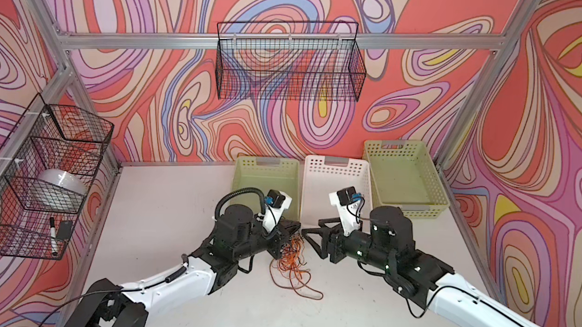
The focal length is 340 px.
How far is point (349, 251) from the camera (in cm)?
67.5
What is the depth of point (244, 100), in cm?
110.3
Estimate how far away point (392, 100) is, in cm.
110.6
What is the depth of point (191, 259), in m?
0.623
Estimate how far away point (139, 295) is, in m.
0.484
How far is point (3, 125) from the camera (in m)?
0.736
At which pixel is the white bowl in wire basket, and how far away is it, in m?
(62, 179), 0.749 m
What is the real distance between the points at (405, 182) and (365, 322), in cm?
55.3
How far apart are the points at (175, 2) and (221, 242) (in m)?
0.640
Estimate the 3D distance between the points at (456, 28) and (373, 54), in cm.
22.3
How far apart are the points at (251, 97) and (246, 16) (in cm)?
24.3
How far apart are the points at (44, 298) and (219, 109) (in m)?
0.727
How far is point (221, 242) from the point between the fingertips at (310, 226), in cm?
21.6
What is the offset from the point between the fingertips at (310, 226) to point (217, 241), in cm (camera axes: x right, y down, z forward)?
-19.9, 2.0, -9.6
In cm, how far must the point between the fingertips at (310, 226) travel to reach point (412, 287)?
25.9
